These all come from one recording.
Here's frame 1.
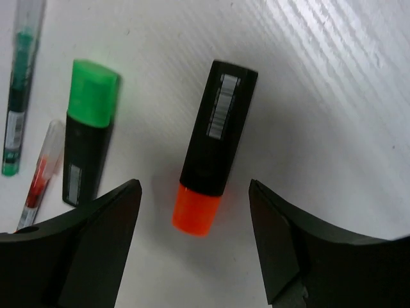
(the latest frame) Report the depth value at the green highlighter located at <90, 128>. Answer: 15.2 centimetres, roughly.
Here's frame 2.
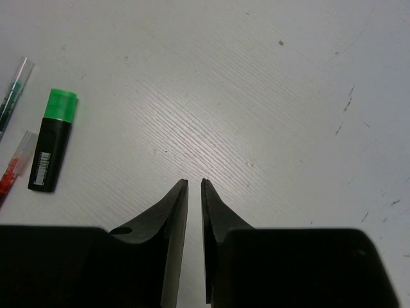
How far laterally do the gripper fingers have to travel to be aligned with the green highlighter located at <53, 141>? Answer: Just about 14.7 centimetres to the left.
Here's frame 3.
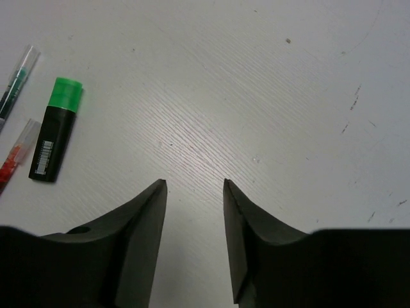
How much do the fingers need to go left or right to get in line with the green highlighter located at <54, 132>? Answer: Close to 14.2 centimetres to the left.
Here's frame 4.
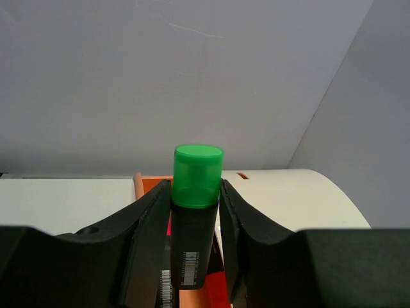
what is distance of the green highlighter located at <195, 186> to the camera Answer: Approximately 13.0 centimetres.
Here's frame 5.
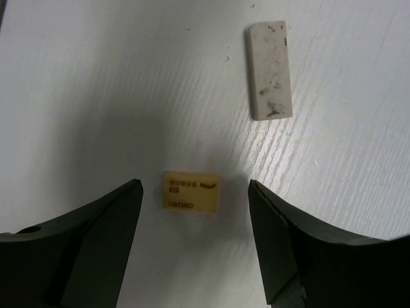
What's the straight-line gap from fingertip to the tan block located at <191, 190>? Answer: 0.3 centimetres.
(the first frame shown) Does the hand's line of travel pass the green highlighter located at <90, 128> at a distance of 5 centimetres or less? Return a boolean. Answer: false
